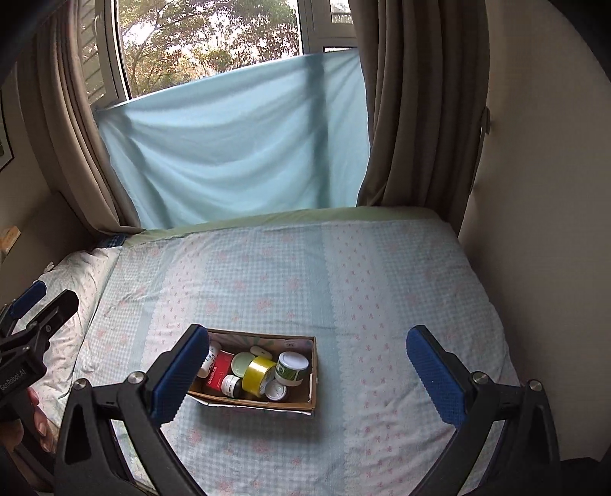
* **farther from lens, the spot at (292, 196) or the spot at (497, 318):** The spot at (292, 196)
* **the spot at (115, 228) depth (from camera):** 89.8 cm
* **camera-to-spot at (304, 155) distance:** 97.6 cm
* **measured depth of the spot at (390, 341):** 56.0 cm
